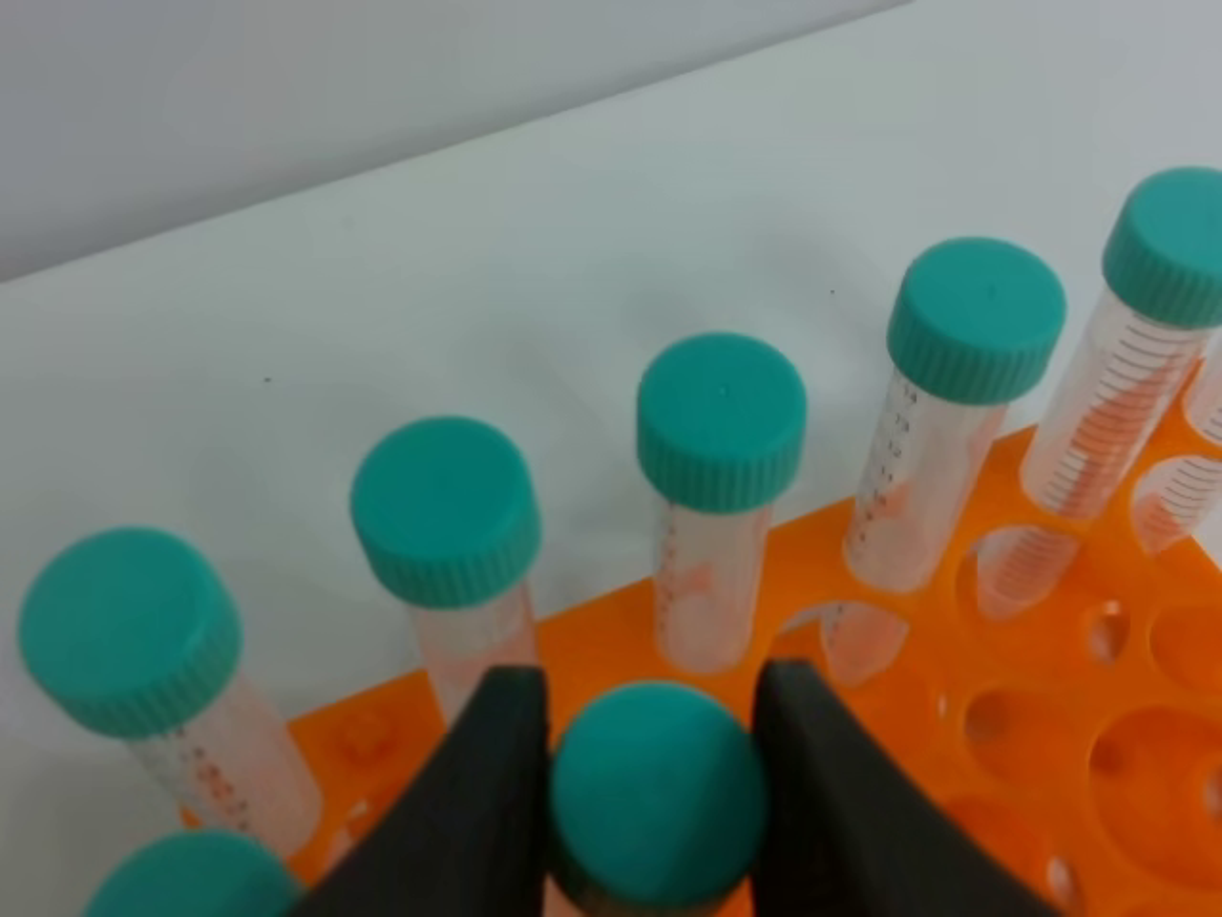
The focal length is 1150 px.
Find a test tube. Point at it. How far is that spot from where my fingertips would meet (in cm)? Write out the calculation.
Where the fingertips would meet: pixel (654, 748), depth: about 12.4 cm
Test tube: pixel (653, 791), depth: about 10.3 cm
Forward = object depth - fingertip depth = 10.3 - 12.4 = -2.1 cm
Right of the fingertips: about -0.1 cm
Down from the fingertips: about -0.1 cm
Distance = sqrt(forward^2 + right^2 + down^2) = sqrt((-2.1)^2 + (-0.1)^2 + (-0.1)^2) = 2.1 cm
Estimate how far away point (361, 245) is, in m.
0.326
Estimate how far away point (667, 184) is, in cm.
34.0
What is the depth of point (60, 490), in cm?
28.1
